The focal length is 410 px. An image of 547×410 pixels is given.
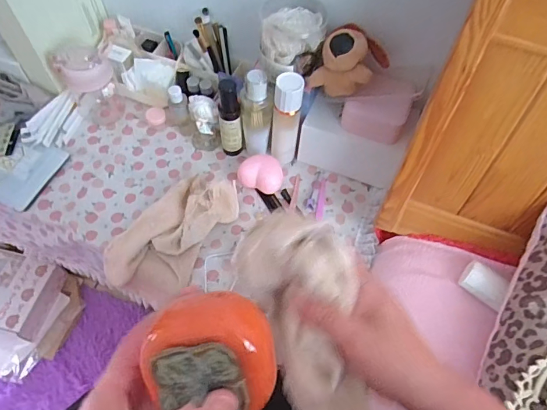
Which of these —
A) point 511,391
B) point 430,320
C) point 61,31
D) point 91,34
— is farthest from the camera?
point 91,34

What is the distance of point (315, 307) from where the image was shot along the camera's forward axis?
0.961ft

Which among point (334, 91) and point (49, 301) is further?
point (49, 301)

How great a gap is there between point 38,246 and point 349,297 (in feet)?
2.285

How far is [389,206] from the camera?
1.931 ft

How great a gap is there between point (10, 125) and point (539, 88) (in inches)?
31.45

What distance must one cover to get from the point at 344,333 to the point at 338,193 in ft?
1.444

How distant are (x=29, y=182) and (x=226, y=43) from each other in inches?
16.17

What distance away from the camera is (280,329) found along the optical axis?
30.6 centimetres

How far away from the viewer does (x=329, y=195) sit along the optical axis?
2.332 ft

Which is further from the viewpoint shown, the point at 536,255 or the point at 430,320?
the point at 430,320

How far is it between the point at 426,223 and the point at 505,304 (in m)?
0.148

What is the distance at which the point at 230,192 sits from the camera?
654 millimetres

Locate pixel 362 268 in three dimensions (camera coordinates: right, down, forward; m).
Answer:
(0.140, 0.100, 0.638)

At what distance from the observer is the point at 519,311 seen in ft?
1.621

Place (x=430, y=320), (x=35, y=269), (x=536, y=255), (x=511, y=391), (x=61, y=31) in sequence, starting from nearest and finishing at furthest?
(x=511, y=391)
(x=536, y=255)
(x=430, y=320)
(x=61, y=31)
(x=35, y=269)

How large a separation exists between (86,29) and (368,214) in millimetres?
607

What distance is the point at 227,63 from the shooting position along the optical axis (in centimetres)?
74.5

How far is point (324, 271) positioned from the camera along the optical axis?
0.948 feet

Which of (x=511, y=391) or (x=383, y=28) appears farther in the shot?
(x=383, y=28)

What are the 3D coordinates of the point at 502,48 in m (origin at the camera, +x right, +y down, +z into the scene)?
(0.230, -0.158, 0.411)

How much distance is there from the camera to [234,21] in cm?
70.5

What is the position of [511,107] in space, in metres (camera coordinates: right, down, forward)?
(0.261, -0.107, 0.447)
